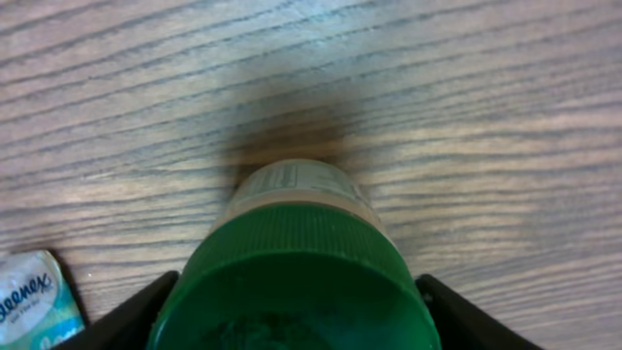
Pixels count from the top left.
[request] Say whether the green-lidded jar at (294, 283) is less than 0.021 m from the pincer tips. Write 1 for yes and 0 for no.
[reply] 0
[request] For alignment with the green wipes packet at (40, 312), what lateral step should the arm take? I need it in metres. No need to be exact. Reply in plain English.
[reply] 0.11 m to the left.
[request] image from the wrist: is it up or down to get on the green wipes packet at (40, 312)
Reply in plain English.
[reply] I'd say down.
